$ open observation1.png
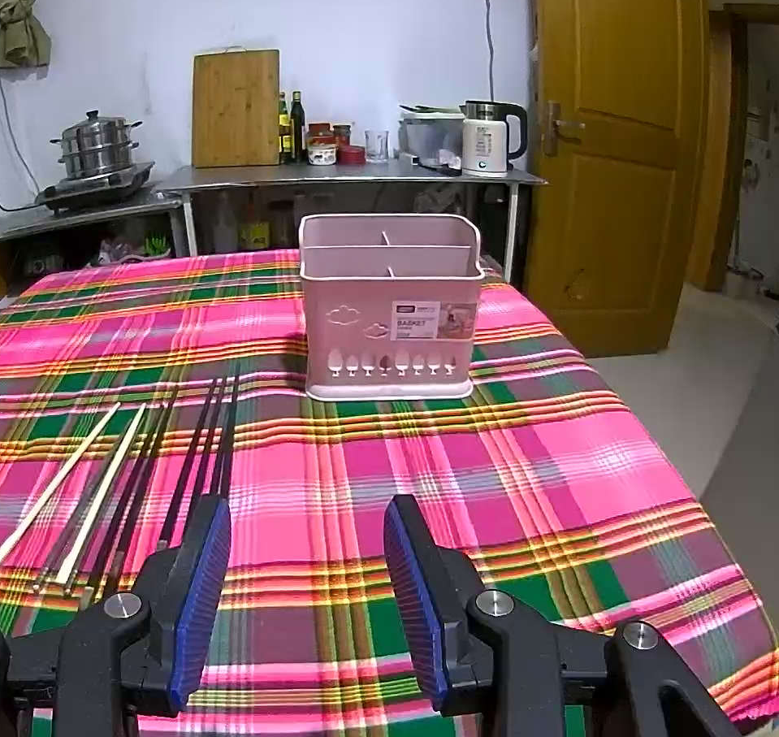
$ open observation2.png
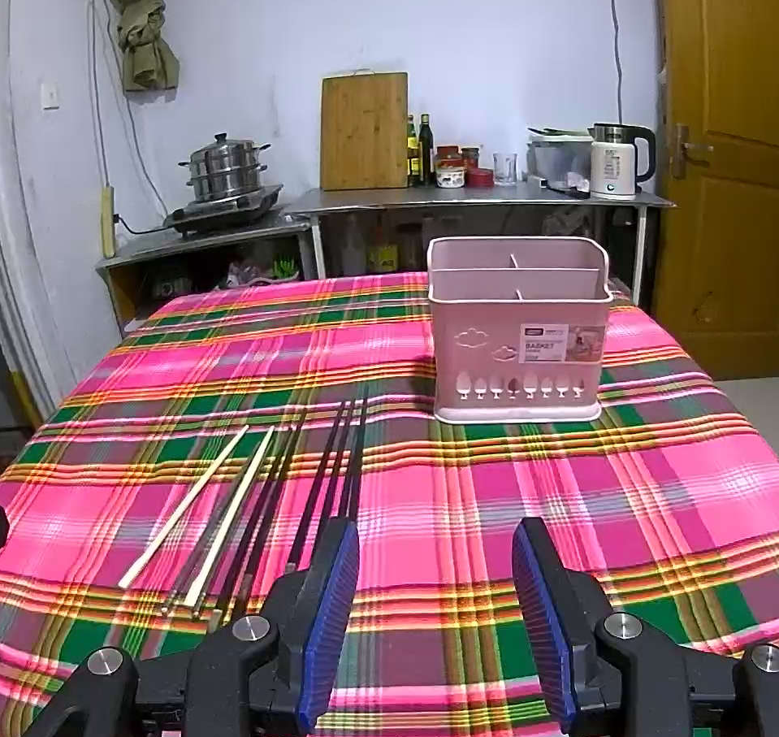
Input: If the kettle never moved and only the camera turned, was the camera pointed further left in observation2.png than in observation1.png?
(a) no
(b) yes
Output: b
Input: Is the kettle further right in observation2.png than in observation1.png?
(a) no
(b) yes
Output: b
